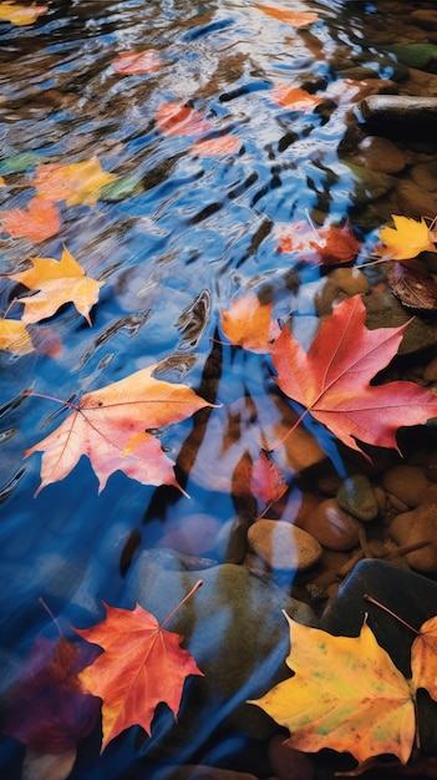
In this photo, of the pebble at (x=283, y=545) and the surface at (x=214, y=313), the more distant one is the surface at (x=214, y=313).
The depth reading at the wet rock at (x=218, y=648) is 42 cm.
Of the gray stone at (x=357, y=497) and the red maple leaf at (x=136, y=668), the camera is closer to the red maple leaf.
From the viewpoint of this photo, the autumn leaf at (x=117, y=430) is 49 cm away.
